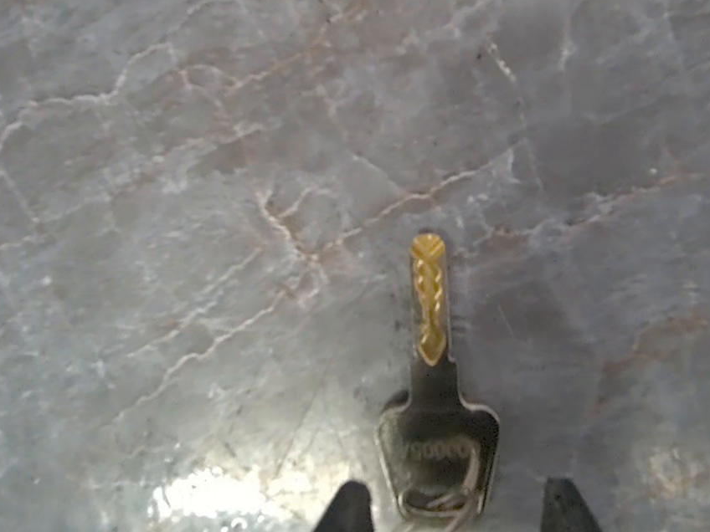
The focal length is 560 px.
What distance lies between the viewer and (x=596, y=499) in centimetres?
10.9

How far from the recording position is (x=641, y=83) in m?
0.092

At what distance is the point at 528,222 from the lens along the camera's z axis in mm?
102

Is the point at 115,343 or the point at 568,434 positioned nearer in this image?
the point at 568,434

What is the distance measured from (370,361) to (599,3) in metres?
0.077

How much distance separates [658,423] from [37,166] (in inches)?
5.23

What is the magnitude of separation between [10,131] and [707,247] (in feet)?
0.458

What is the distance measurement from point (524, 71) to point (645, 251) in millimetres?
39

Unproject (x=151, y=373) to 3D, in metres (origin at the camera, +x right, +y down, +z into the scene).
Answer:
(-0.040, 0.020, 0.129)

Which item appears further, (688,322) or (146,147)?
(146,147)

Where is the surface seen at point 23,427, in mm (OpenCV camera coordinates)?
(-68, 31, 139)

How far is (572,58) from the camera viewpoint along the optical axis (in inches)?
3.72

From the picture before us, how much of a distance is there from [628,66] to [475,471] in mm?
78

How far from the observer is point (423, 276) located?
4.32 inches

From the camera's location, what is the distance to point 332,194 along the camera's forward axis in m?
0.111

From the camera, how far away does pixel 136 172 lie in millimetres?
122

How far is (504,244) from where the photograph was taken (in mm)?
104

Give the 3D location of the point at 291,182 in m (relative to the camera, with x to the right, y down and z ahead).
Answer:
(-0.011, -0.016, 0.113)

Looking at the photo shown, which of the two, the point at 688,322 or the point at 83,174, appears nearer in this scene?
the point at 688,322

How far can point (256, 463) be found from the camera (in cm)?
12.6

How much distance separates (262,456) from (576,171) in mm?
83
